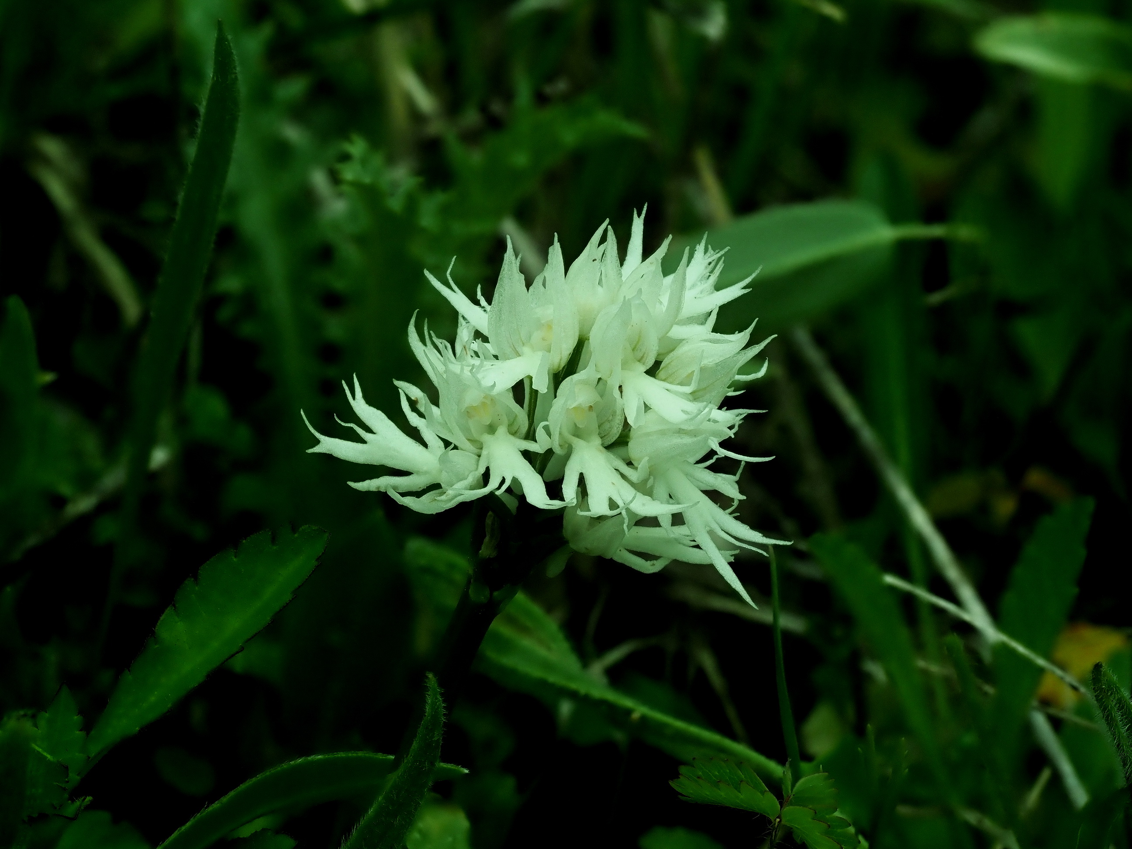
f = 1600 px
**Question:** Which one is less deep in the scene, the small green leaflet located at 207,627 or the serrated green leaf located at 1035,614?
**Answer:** The small green leaflet.

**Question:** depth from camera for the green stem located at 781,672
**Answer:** ~14 centimetres.

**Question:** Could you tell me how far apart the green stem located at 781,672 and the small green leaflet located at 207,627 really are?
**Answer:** ~5 centimetres.

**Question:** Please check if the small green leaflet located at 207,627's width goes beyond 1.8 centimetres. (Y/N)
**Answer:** N.

